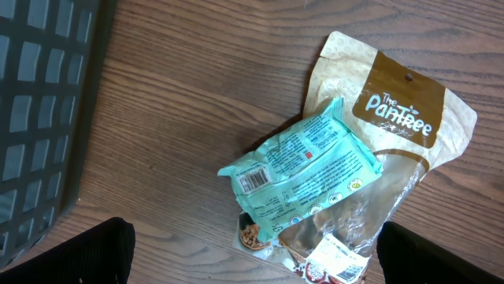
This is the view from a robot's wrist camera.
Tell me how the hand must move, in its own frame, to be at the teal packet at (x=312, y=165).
right 5.0 centimetres, then down 3.9 centimetres, then forward 11.4 centimetres
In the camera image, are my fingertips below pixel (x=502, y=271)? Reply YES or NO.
NO
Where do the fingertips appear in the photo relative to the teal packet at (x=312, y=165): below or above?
below
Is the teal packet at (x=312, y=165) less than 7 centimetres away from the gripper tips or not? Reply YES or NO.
NO
